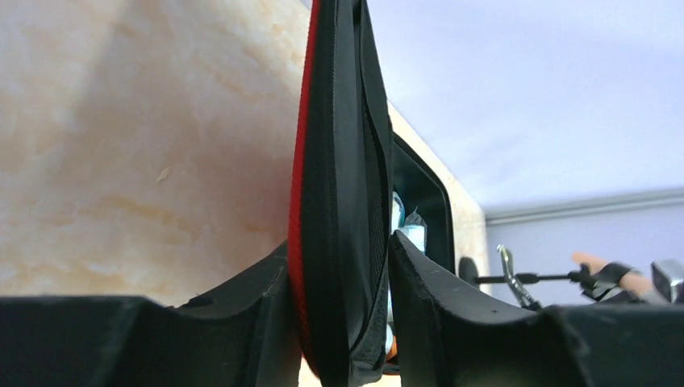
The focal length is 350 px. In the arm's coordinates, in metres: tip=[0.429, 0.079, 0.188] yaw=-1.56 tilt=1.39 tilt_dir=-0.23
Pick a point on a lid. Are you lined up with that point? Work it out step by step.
Lid: pixel (338, 161)
Going straight down, the gripper lands at: (155, 277)
Offset right in the picture ≈ -0.052 m (as if seen from straight overhead; perspective puts the point's pixel right of the landing spot)
Offset up in the picture ≈ 0.003 m
Picture right, in the arm's axes = (cos(yaw), sin(yaw)) = (cos(-1.56), sin(-1.56)) = (0.011, -1.000)
Picture up, in the arm's axes = (-sin(yaw), cos(yaw)) = (1.000, 0.011)
Move = offset right × picture right + offset up × picture up = -0.052 × (0.011, -1.000) + 0.003 × (1.000, 0.011) = (0.002, 0.052) m
Goal = tip + move = (0.429, 0.079) + (0.002, 0.052) = (0.431, 0.131) m
Distance to move = √(0.002² + 0.052²) = 0.052 m
Lined up (within 0.02 m)? 0.052 ≥ 0.02, so no
